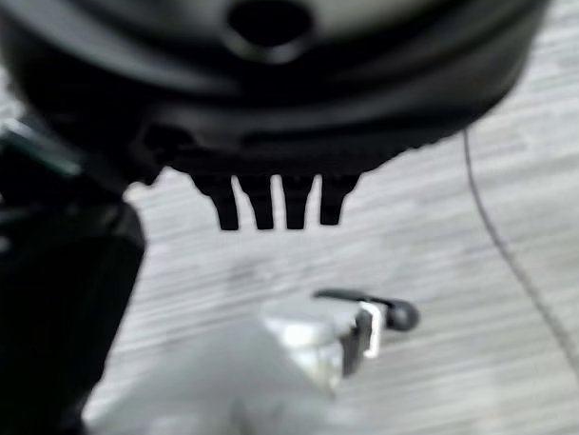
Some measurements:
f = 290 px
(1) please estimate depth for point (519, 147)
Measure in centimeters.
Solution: It's about 63.5 cm away.
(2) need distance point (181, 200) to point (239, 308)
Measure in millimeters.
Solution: Roughly 326 mm.
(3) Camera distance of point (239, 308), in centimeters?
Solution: Point (239, 308) sits about 61.3 cm away.
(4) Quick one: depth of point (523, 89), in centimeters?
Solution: Its depth is about 68.5 cm.
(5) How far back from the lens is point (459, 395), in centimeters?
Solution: 52.3 cm.
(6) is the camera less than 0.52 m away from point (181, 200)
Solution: No.
